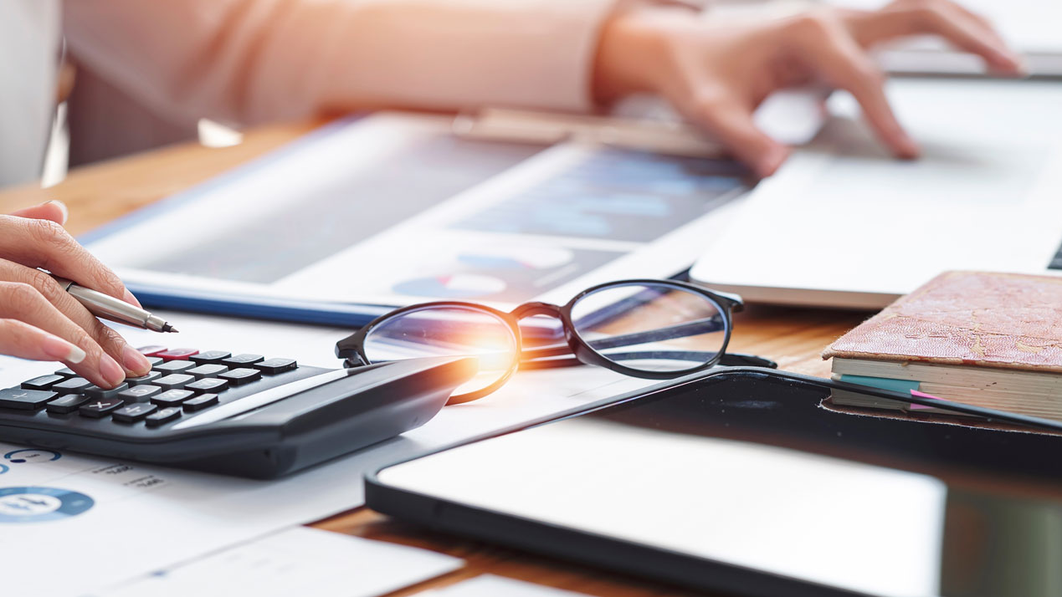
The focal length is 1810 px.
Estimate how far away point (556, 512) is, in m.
0.458
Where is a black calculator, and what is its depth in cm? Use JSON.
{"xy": [220, 410], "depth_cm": 51.4}
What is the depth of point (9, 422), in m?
0.535
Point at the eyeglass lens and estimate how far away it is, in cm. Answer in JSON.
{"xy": [651, 327], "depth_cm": 63.3}
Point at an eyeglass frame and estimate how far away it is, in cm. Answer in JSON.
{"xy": [570, 333], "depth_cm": 60.4}
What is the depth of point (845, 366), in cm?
54.2
